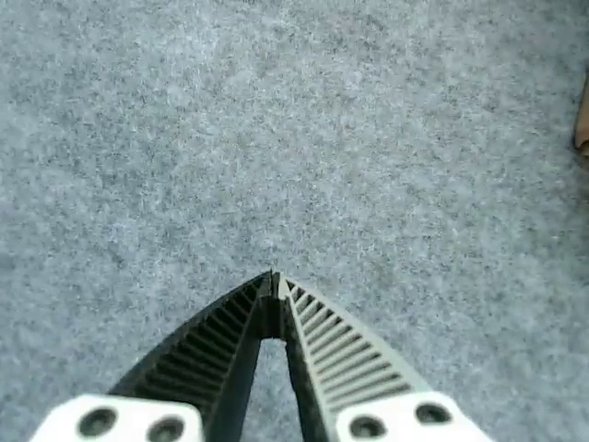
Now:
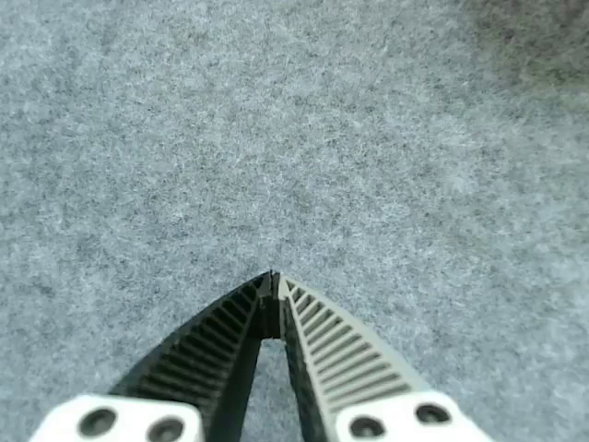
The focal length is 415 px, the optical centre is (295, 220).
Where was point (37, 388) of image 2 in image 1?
[68, 349]
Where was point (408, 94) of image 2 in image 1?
[505, 225]
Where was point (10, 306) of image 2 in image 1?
[76, 261]
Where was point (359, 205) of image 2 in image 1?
[431, 302]
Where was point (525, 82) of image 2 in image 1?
out of view
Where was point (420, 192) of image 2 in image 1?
[488, 313]
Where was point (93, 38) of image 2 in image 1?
[254, 58]
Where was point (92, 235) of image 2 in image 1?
[183, 228]
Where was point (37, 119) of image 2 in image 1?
[175, 104]
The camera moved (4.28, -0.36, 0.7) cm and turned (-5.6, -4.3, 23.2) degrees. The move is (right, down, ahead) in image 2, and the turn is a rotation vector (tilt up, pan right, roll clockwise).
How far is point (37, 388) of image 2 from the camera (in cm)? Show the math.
Same point in image 1: (68, 349)
Lens distortion: small
With the camera's turn undone = (68, 349) rotated by (5.6, 4.3, -23.2) degrees = (169, 371)
Disparity in x = 169 - 37 = 132 px
Pixels from centre = 169 - 295 = -126 px
Depth = (focal length · move right - pixels from centre · move ahead) / disparity = (415 · 4.28 - (-126) · 0.7) / 132 = (1776.2 - (-88.2)) / 132 = 1864.4 / 132 = 14.1 cm
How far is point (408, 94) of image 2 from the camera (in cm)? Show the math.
Same point in image 1: (505, 225)
Lens distortion: small
With the camera's turn undone = (505, 225) rotated by (5.6, 4.3, -23.2) degrees = (524, 90)
Disparity in x = 524 - 408 = 116 px
Pixels from centre = 524 - 295 = 229 px
Depth = (focal length · move right - pixels from centre · move ahead) / disparity = (415 · 4.28 - 229 · 0.7) / 116 = (1776.2 - 160.3) / 116 = 1615.9 / 116 = 13.9 cm
